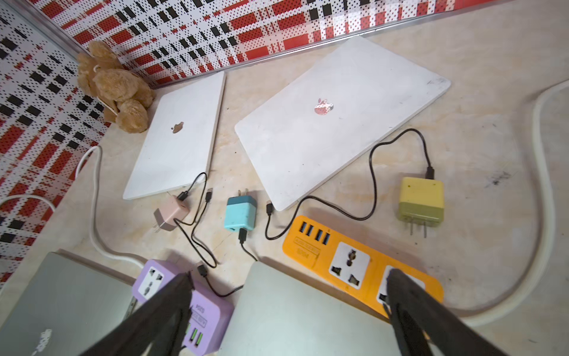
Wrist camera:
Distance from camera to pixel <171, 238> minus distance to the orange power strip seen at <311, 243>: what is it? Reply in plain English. The additional distance from the camera to pixel <171, 238>, beyond the orange power strip seen at <311, 243>, is 11.6 centimetres.
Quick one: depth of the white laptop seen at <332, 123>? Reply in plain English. The camera sees the white laptop seen at <332, 123> at a depth of 33.0 centimetres.
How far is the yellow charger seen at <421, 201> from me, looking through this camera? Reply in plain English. Looking through the camera, the yellow charger seen at <421, 201> is about 22.3 centimetres away.
